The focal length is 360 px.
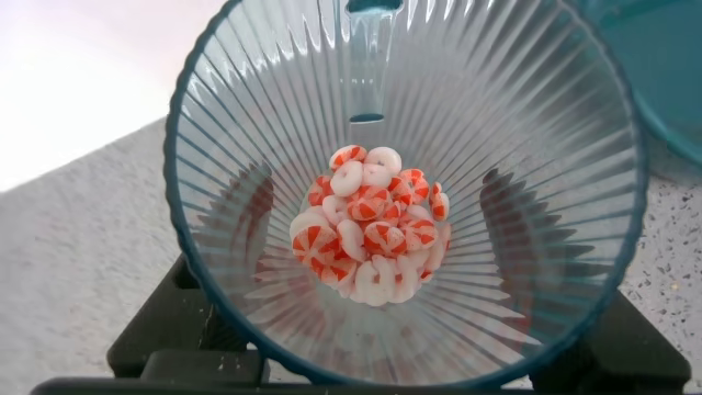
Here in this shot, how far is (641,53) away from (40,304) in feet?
1.715

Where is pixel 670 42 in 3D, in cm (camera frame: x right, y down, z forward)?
(21.3, -10.0, 22.9)

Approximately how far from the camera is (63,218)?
1.141 feet

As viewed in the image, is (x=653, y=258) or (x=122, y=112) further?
(x=122, y=112)

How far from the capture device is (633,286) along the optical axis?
0.646 ft

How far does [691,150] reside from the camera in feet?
0.450

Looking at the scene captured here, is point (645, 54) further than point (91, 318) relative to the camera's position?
No

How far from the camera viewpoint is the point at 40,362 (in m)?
0.303

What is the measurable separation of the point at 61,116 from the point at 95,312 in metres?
0.182

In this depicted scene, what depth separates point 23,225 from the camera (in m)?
0.361

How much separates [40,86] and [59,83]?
0.018m

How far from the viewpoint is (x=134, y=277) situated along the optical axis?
30.1cm

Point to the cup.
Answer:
[527,143]

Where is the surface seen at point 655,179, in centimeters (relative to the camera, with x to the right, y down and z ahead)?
(18.5, -1.0, 20.9)

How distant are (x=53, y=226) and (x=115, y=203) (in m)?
0.078

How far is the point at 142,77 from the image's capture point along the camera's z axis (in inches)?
12.26

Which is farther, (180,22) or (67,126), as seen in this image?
(67,126)

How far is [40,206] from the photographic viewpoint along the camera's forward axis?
0.363 meters
